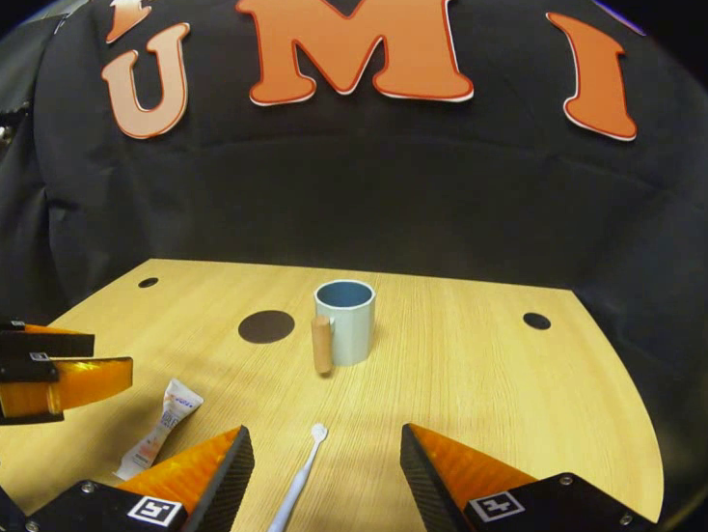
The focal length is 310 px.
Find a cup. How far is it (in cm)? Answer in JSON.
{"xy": [345, 322], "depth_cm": 33.7}
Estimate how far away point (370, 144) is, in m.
0.434
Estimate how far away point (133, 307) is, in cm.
53.0
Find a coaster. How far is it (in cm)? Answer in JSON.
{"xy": [266, 325], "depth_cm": 45.2}
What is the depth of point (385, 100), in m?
0.372
